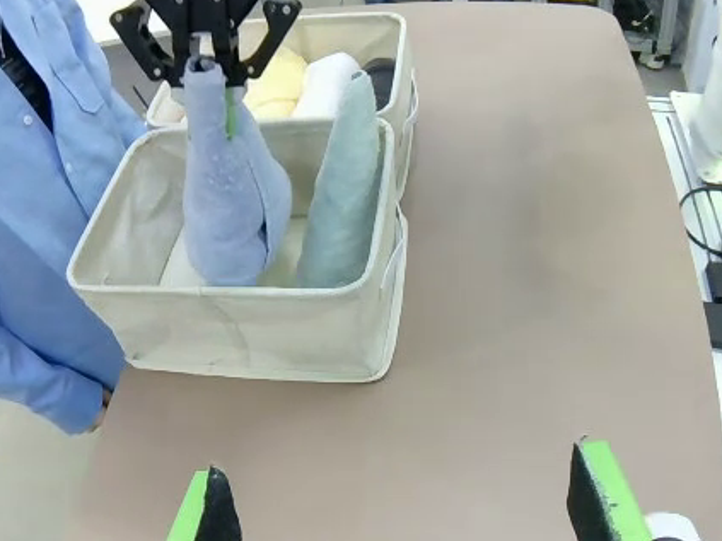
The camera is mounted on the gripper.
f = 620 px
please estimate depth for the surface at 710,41 Roughly 1864 millimetres.
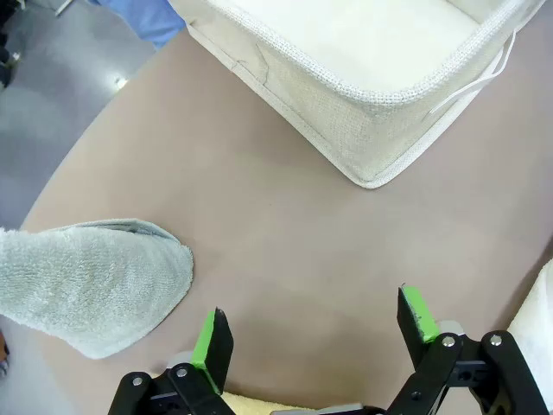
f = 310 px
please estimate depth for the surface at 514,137 Roughly 214 millimetres.
